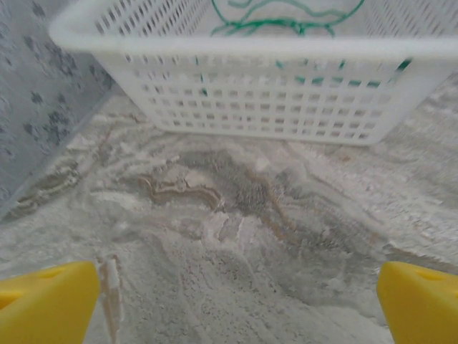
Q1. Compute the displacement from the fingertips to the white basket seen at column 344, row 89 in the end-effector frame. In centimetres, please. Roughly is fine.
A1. right: 6cm; up: 5cm; forward: 10cm

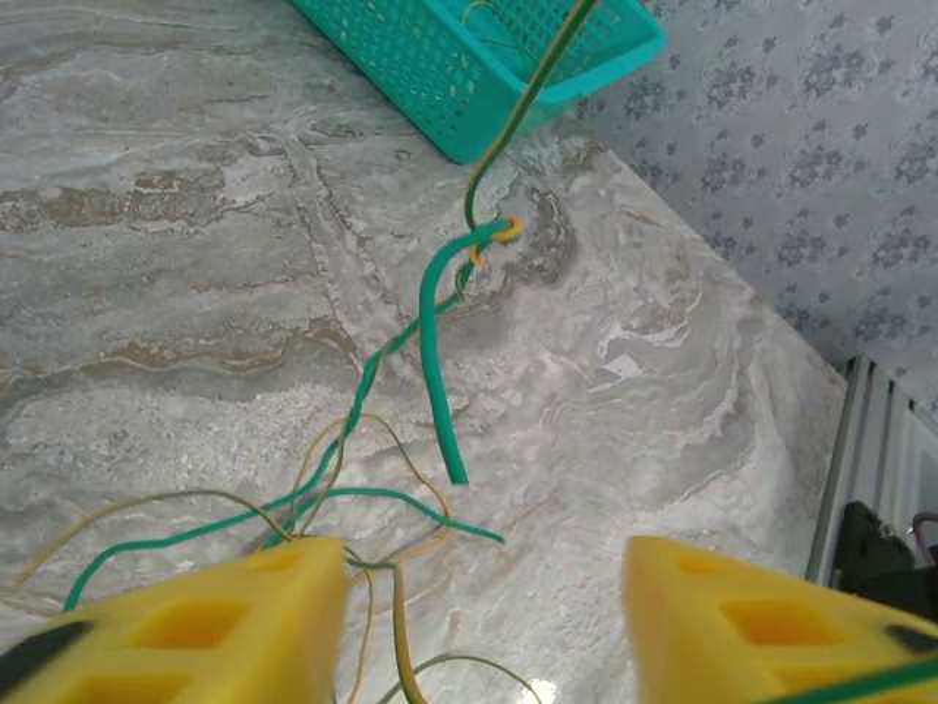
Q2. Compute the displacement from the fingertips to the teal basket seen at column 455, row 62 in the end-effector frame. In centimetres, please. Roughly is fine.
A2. left: 2cm; up: 8cm; forward: 36cm

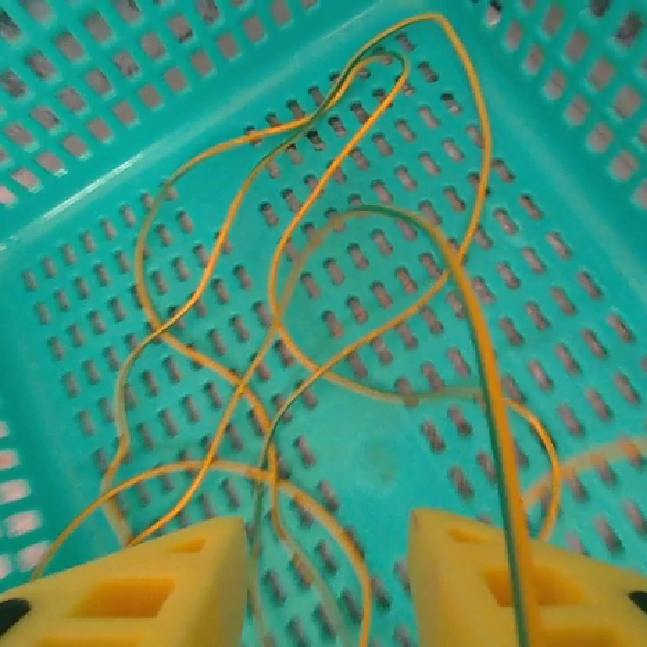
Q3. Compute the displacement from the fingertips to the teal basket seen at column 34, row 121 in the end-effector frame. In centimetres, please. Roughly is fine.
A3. left: 9cm; up: 6cm; forward: 12cm

